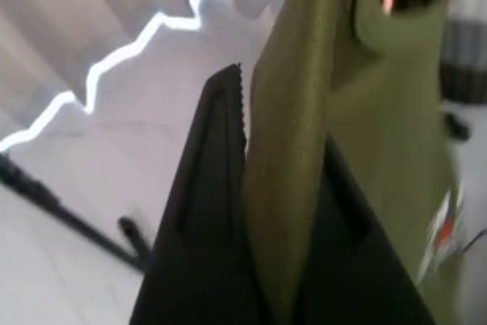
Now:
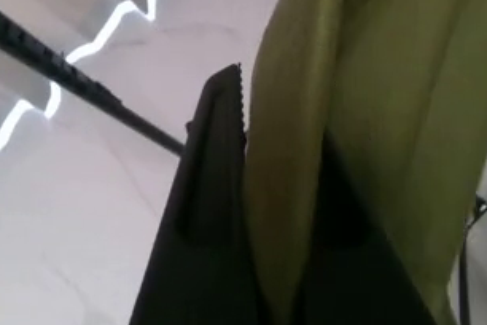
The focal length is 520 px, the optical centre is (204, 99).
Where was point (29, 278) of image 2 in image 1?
out of view
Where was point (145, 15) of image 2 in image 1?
[83, 107]
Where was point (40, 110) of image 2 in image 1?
out of view
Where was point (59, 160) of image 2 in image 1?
out of view
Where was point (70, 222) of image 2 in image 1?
out of view
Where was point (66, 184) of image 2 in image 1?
out of view
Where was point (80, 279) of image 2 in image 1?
out of view
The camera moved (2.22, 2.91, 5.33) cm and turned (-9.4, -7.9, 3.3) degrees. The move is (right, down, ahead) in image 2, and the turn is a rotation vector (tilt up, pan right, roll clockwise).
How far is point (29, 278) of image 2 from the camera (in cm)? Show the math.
Match in image 1: out of view, so can't triangulate
Depth ≈ 132.7 cm
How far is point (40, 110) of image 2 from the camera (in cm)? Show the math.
Match in image 1: out of view, so can't triangulate
Depth ≈ 154.9 cm
